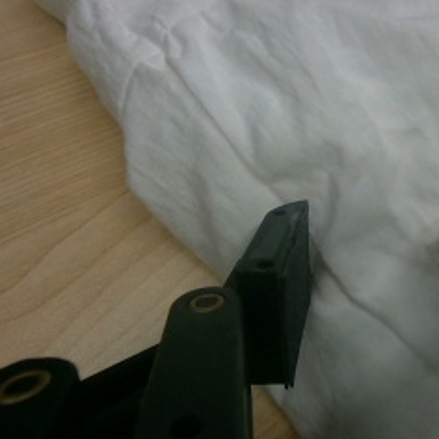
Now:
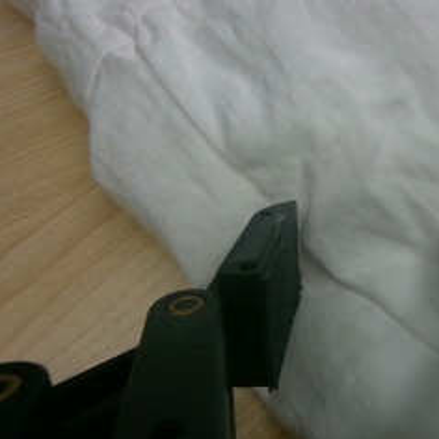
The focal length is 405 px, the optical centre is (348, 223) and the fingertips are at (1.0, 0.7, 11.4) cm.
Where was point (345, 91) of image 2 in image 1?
[368, 116]
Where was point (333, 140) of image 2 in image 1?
[361, 158]
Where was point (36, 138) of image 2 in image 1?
[72, 138]
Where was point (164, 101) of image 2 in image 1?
[195, 112]
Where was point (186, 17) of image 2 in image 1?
[214, 27]
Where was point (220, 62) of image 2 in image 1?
[250, 74]
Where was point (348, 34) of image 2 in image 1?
[376, 60]
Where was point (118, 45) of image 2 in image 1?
[148, 56]
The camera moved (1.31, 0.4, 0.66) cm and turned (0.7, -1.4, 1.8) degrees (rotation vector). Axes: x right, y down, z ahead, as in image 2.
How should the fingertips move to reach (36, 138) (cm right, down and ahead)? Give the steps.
Match in image 1: (72, 138)
Lens distortion: small
Without the rotation = (72, 138) rotated by (-0.7, 1.4, -1.8) degrees = (84, 153)
Parallax in x = 84 - 36 = 48 px
Pixels from centre = 84 - 348 = -264 px
Depth = (focal length * move right - pixels from centre * move ahead) / parallax = (405 * 1.31 - (-264) * 0.66) / 48 = (530.55 - (-174.24)) / 48 = 704.79 / 48 = 14.7 cm
Right of the camera: about -11.5 cm
Down from the camera: about -3.1 cm
From the fingertips = (right, down, depth) - fingertips = (-11.5, -3.1, 14.7) - (1.0, 0.7, 11.4) = (-12.5, -3.8, 3.3) cm
Between the fingers? no
